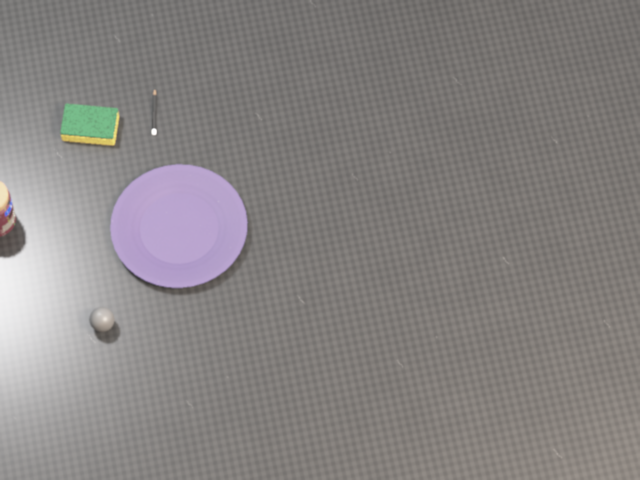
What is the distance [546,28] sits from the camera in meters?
4.214

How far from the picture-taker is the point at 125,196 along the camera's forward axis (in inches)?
159.25

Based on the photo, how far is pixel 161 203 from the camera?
13.293ft

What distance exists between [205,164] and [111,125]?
181 mm

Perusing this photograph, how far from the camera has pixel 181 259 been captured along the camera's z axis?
4.005 metres

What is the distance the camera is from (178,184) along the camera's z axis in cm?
406.2

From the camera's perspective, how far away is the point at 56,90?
415.3 centimetres

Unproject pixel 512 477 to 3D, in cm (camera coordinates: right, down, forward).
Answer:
(32.1, 39.6, 384.1)

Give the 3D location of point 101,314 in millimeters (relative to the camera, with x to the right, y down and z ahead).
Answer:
(-371, 127, 3917)

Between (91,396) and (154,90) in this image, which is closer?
(91,396)

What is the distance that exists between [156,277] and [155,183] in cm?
18.3

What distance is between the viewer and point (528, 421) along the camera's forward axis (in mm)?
3884

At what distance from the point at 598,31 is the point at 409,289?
62.7 cm

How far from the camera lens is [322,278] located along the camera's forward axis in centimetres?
399.6

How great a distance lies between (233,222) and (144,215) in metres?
0.158
